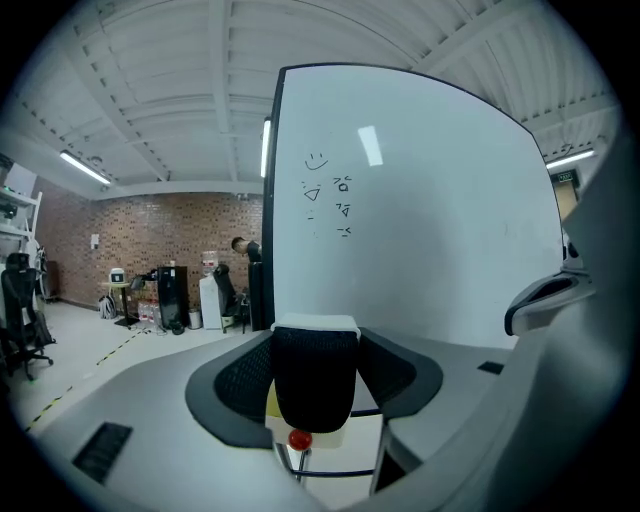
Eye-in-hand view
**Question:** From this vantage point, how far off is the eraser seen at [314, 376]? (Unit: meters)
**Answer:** Along the camera's viewing axis, the eraser seen at [314, 376] is 0.081 meters out.

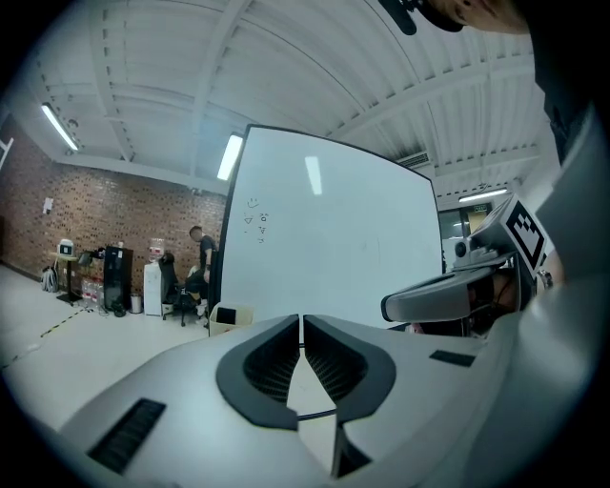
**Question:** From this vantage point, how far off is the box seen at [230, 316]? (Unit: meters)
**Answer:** Along the camera's viewing axis, the box seen at [230, 316] is 0.341 meters out.

